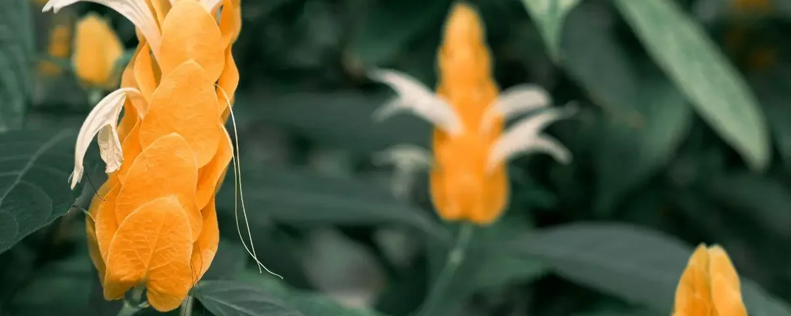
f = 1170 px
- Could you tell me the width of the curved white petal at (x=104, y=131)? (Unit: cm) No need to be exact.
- approximately 1 cm
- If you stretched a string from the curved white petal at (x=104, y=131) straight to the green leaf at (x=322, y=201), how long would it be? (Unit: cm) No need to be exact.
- approximately 22 cm
